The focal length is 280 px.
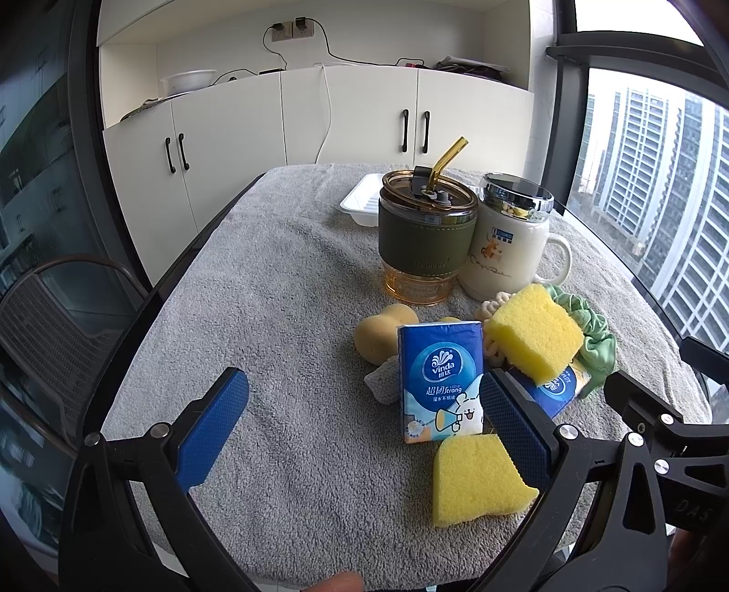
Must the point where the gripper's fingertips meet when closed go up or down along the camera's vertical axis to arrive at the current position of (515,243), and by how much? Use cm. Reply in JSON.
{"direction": "up", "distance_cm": 7.7}

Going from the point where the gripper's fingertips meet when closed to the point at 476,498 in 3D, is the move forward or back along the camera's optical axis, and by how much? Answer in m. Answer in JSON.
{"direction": "back", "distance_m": 0.018}

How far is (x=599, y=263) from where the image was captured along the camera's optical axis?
0.343 m

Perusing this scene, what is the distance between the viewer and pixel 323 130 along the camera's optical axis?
70.3 centimetres

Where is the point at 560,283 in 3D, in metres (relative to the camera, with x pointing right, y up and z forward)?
(0.208, 0.008, 0.241)

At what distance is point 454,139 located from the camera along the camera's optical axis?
71.6cm

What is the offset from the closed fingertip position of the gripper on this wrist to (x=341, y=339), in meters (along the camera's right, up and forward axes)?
(-0.017, -0.007, 0.107)

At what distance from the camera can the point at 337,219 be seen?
41.8 centimetres

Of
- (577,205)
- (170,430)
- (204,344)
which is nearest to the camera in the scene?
(170,430)

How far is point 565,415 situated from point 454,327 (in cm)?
13.5

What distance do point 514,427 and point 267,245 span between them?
0.351 meters

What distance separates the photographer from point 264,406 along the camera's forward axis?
0.185 m

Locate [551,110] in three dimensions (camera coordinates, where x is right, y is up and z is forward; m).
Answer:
(0.595, 0.567, 0.595)

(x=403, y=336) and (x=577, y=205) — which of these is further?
(x=577, y=205)

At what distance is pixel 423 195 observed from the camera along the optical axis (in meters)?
0.224

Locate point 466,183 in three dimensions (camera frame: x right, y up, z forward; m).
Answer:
(0.242, 0.250, 0.587)

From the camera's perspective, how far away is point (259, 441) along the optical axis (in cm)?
16.4

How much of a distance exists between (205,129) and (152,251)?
0.580m

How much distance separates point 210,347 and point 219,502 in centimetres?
13.9

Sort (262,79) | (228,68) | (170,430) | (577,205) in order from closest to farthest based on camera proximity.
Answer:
(170,430) < (262,79) < (577,205) < (228,68)

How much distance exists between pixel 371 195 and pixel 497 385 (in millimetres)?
437

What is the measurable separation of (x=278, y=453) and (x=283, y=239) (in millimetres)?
276

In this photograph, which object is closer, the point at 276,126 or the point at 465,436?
the point at 465,436

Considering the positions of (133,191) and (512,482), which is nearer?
(512,482)

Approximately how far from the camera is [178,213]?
84.0 centimetres

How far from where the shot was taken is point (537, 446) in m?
0.060

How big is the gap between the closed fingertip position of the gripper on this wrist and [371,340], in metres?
0.070
